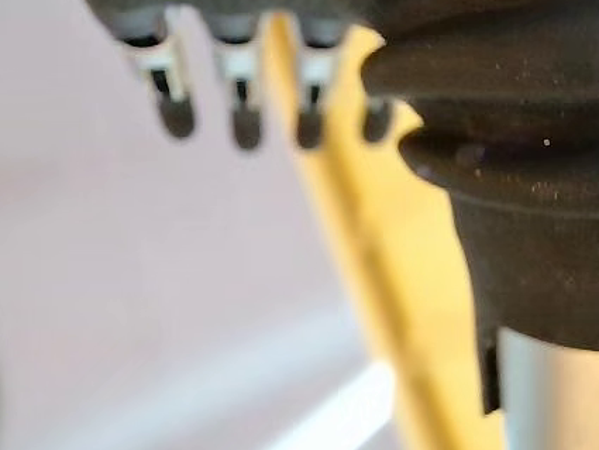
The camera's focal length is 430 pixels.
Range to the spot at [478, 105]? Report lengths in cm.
6.8 centimeters.
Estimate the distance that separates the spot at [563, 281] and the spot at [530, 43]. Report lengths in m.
0.038 meters.
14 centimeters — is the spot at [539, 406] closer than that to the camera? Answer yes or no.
Yes.
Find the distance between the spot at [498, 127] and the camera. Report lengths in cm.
7.0 centimeters.
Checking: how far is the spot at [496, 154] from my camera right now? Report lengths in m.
0.070 meters.
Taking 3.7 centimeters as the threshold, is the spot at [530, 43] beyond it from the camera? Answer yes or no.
Yes.
